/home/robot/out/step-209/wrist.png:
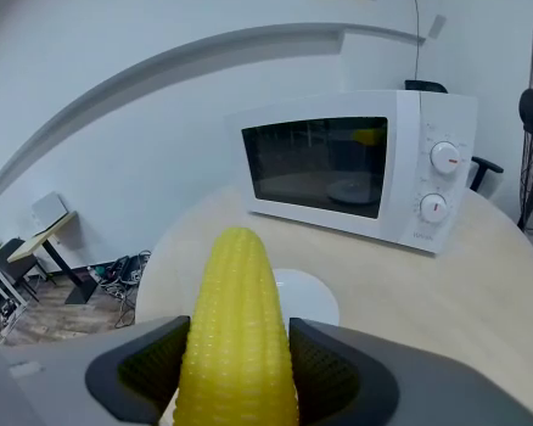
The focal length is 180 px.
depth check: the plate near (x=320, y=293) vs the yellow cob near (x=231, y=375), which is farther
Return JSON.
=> {"estimate": "plate"}
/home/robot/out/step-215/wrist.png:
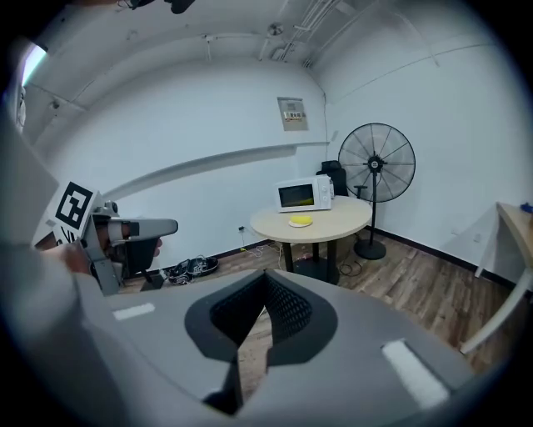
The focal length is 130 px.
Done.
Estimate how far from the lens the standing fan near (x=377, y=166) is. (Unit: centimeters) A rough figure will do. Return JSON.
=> {"estimate_cm": 96}
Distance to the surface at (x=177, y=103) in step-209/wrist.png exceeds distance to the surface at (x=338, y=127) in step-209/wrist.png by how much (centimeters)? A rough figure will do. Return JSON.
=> {"estimate_cm": 74}
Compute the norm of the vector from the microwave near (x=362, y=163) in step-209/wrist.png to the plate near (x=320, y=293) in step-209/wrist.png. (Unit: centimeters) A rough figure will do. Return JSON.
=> {"estimate_cm": 21}
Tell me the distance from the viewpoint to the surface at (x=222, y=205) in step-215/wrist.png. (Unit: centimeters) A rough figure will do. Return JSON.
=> {"estimate_cm": 174}
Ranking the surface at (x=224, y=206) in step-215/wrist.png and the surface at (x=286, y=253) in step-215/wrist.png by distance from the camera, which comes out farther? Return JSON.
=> {"estimate": "surface at (x=224, y=206) in step-215/wrist.png"}
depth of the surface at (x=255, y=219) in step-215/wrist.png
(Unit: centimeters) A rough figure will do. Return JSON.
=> {"estimate_cm": 107}
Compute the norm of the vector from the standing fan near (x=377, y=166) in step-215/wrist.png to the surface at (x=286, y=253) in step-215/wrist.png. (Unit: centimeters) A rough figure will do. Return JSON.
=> {"estimate_cm": 124}
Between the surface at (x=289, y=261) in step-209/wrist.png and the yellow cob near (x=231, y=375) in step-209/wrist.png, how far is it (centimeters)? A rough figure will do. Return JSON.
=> {"estimate_cm": 28}
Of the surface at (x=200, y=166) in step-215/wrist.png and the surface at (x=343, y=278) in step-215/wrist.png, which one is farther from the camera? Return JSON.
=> {"estimate": "surface at (x=200, y=166) in step-215/wrist.png"}
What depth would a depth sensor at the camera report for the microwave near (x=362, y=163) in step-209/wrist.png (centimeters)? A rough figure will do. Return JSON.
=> {"estimate_cm": 28}
